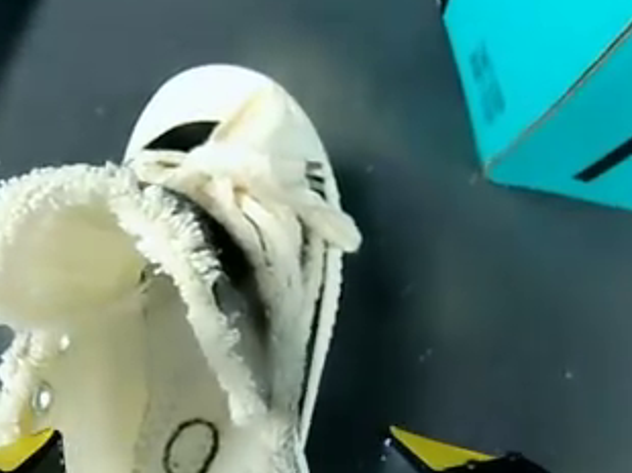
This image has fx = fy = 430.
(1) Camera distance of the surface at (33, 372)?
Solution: 9 centimetres
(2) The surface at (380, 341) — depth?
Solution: 20 centimetres
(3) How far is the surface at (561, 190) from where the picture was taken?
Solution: 23 centimetres
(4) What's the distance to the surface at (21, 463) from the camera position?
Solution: 7 centimetres
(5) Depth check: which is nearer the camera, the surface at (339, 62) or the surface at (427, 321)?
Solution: the surface at (427, 321)
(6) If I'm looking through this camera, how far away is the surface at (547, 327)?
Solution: 21 centimetres
